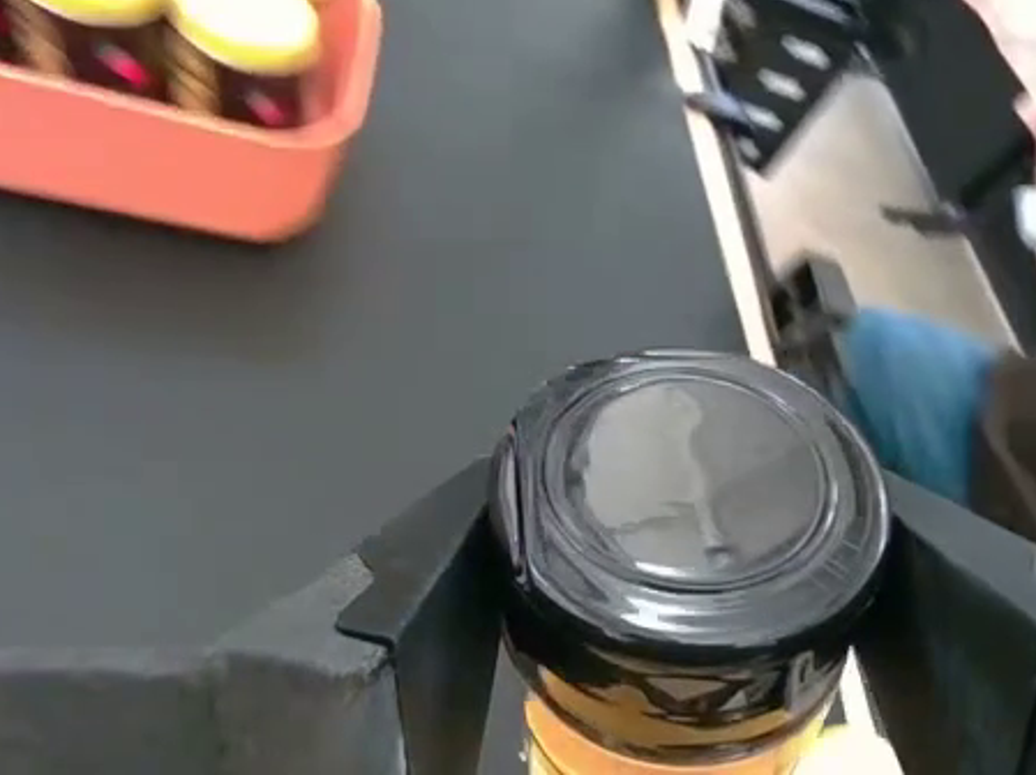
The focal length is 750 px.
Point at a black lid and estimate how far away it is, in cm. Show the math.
Pixel: (688, 487)
Edge pixels: (500, 531), (883, 550)
Apparent size = √((883 - 500)² + (550 - 531)²) = 383 px
Physical size ≈ 4.1 cm
Depth = focal length × physical size / apparent size = 750 × 4.1 / 383 = 8.0 cm
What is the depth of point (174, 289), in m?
0.329
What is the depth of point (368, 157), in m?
0.419
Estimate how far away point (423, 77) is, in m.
0.475
